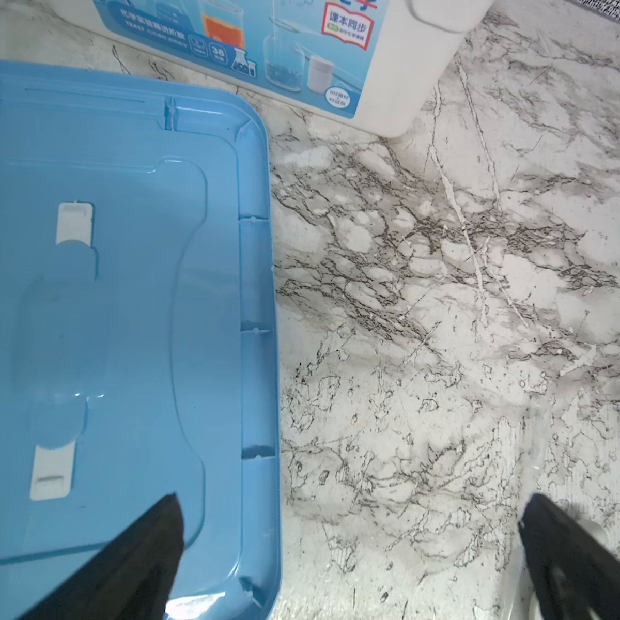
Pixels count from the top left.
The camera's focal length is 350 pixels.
Q: Does reaching the flat light-blue lid near [0, 269] mean moving the hand left or right?
[A] left [B] right
A: A
Q: In the picture from the camera on the wrist, what's the up/down difference between the flat light-blue lid near [0, 269] and the gripper's direction line?
A: Up: 0.8 in.
Q: How far must I push the gripper forward so the fingertips line up with the flat light-blue lid near [0, 269]?
[A] 8.4 in [B] 5.4 in
A: B
